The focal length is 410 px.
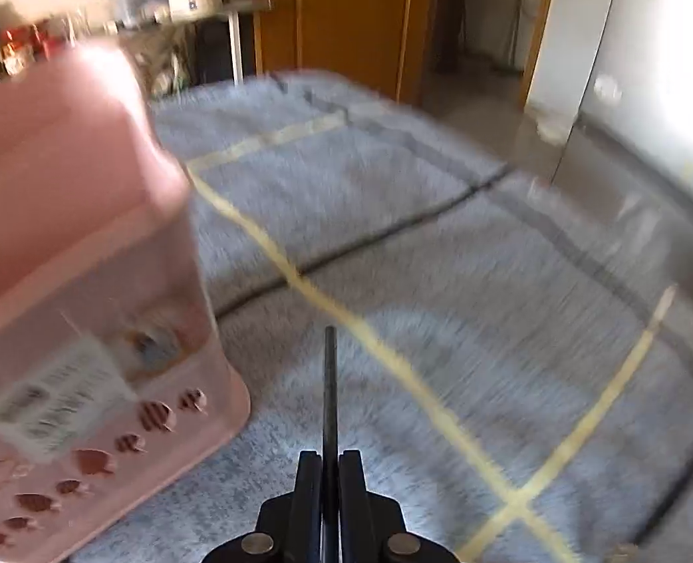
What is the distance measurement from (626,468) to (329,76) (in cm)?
48.0

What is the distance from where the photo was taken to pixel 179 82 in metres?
1.225

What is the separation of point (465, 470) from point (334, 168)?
0.225 meters

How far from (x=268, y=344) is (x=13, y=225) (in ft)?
0.403

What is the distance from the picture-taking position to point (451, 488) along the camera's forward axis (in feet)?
0.462

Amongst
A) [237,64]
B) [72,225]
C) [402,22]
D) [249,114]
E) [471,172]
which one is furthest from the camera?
[402,22]

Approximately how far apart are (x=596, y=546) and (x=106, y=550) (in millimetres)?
203

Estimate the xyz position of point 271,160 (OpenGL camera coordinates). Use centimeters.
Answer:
(-5.6, 9.4, -30.3)

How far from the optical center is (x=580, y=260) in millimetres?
242

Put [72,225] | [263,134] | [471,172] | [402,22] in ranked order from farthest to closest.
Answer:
1. [402,22]
2. [263,134]
3. [471,172]
4. [72,225]

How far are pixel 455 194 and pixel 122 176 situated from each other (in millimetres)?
226

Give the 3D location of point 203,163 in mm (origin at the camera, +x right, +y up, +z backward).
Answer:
(-111, 97, -301)

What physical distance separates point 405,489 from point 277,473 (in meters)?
0.050

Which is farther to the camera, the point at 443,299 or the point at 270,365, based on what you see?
the point at 443,299

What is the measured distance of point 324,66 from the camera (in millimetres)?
1353

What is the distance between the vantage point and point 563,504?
0.444 ft

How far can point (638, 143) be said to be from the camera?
25.13 inches

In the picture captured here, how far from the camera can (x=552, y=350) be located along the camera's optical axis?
190mm

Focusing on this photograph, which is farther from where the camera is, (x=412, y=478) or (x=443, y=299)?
(x=443, y=299)

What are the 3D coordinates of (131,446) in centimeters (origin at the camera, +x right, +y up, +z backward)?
(-7.5, -5.4, -11.9)

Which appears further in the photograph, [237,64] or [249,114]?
[237,64]

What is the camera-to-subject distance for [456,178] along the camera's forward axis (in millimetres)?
297

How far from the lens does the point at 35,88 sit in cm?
10.4
